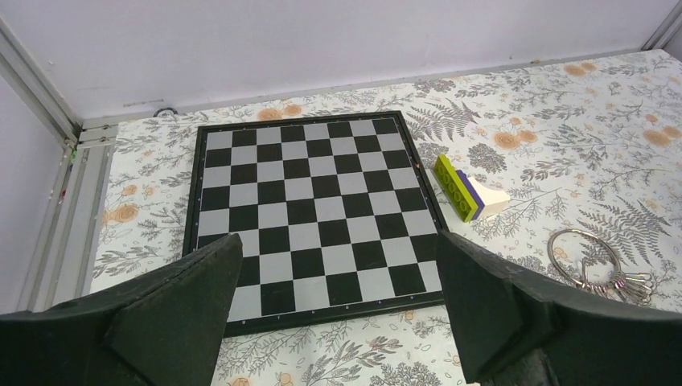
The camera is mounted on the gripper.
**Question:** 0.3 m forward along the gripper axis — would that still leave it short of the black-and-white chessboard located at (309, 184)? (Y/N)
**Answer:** N

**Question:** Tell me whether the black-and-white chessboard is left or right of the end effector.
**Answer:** left

